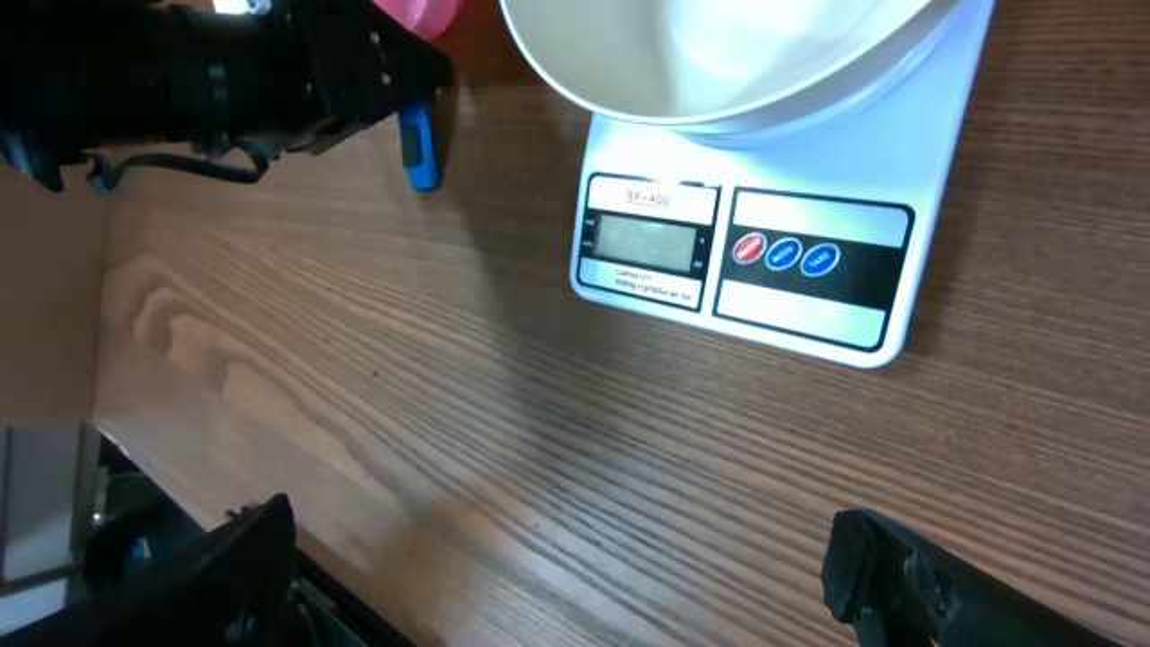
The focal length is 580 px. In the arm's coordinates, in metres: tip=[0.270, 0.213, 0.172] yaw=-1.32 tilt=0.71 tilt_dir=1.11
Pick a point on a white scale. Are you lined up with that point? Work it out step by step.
White scale: at (757, 243)
Going straight down, the gripper lands at: (806, 409)
Gap right in the image ≈ -0.014 m
Gap up in the image ≈ 0.070 m
Image right, in the arm's axes = (cos(yaw), sin(yaw)) = (cos(-1.32), sin(-1.32)) = (0.248, -0.969)
Image up, in the arm's axes = (-sin(yaw), cos(yaw)) = (0.969, 0.248)
Move = gap right * image right + gap up * image up = -0.014 * (0.248, -0.969) + 0.070 * (0.969, 0.248) = (0.064, 0.031) m
Goal = tip + move = (0.270, 0.213) + (0.064, 0.031) = (0.334, 0.244) m
Length of the move = sqrt(0.064^2 + 0.031^2) = 0.071 m
Lined up (within 0.02 m)? 0.071 >= 0.02, so no
